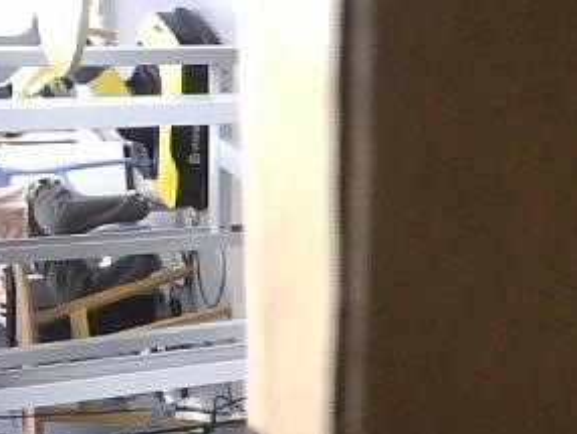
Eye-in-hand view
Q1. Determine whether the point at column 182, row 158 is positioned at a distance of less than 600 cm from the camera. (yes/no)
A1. yes

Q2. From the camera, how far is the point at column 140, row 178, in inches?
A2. approx. 145.7 in

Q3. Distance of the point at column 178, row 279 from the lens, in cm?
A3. approx. 365.6 cm

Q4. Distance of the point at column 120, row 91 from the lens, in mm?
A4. approx. 3456 mm

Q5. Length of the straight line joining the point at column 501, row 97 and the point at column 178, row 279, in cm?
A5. approx. 359.7 cm

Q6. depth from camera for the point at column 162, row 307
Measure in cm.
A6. approx. 378.6 cm

